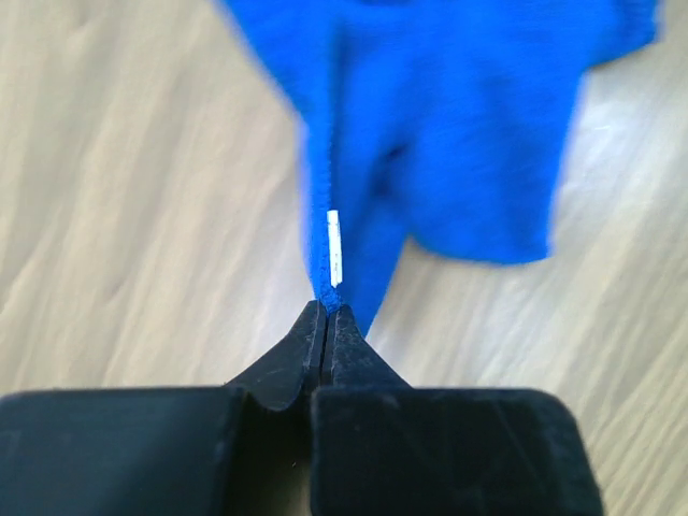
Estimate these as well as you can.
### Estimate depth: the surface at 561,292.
About 0.21 metres.

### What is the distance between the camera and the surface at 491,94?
About 0.18 metres.

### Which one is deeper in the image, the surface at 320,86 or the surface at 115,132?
The surface at 115,132.

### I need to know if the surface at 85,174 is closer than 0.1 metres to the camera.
No.

